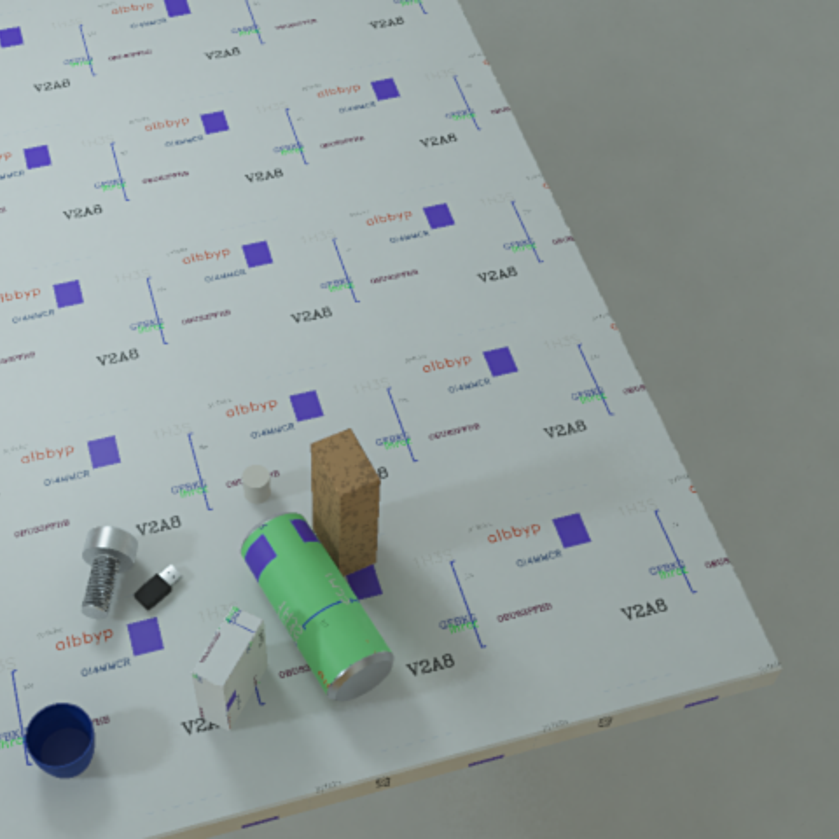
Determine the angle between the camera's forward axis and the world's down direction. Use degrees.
34
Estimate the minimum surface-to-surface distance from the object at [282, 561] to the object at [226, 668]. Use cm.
2
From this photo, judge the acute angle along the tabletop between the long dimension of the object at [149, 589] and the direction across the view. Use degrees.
48
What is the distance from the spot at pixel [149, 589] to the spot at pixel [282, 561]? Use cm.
11
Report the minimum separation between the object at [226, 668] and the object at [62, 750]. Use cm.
7
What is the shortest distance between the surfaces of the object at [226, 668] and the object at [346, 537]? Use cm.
9
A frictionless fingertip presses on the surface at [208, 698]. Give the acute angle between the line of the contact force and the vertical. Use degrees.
90
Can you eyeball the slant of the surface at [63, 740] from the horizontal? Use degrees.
1
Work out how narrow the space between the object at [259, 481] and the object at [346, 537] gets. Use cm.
4
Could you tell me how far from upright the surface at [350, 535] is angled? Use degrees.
0
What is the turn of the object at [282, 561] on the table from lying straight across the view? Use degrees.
58
